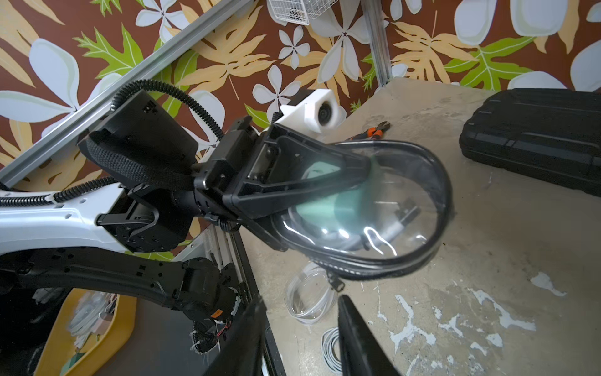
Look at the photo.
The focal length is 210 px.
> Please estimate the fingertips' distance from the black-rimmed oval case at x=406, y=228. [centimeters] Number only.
6.1
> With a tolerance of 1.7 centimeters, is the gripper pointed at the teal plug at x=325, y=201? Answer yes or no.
no
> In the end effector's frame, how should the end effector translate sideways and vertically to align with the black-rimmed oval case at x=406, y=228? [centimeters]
5.1 right, then 2.5 up
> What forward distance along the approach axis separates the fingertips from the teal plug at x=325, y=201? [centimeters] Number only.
4.6
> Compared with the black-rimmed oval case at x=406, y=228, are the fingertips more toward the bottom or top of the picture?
bottom
